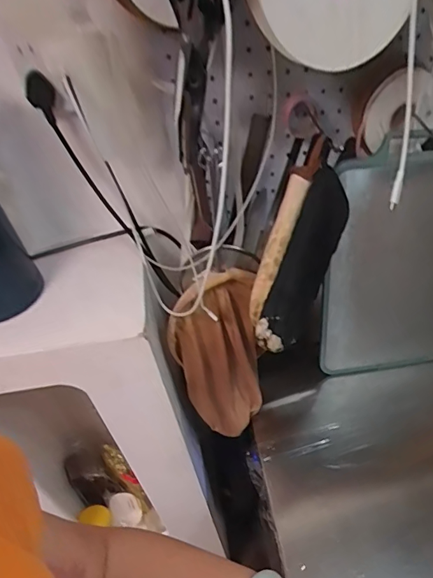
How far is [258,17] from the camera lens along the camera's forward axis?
54.1 cm

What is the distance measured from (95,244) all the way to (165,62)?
271mm

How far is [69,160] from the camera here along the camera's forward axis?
79.7cm

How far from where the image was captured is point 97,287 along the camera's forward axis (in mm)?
740

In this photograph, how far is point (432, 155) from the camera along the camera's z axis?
675mm

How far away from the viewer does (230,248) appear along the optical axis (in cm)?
74.7

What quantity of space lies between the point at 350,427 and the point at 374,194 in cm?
48.9

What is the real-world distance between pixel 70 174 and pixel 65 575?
0.63 meters

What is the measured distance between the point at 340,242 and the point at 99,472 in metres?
0.79

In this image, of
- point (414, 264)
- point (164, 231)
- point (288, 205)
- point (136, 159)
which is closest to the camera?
point (288, 205)

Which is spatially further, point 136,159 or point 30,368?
point 136,159

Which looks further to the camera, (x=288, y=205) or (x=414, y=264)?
(x=414, y=264)

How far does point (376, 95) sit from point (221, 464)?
0.80m

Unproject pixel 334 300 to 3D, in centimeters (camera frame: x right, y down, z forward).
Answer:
(19.1, 2.8, 73.9)

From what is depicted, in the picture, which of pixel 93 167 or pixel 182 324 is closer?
pixel 182 324

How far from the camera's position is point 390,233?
0.68m

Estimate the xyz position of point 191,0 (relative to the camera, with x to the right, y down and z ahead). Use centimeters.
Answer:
(-1.1, -23.1, 52.9)

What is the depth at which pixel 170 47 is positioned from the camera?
2.248 ft

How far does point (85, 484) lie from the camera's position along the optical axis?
106.3cm

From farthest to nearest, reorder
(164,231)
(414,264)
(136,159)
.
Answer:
(164,231) > (136,159) > (414,264)

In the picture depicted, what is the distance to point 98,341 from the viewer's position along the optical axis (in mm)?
632

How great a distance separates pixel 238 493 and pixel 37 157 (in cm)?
80.5

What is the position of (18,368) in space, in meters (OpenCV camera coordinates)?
(-0.261, 0.122, 0.654)
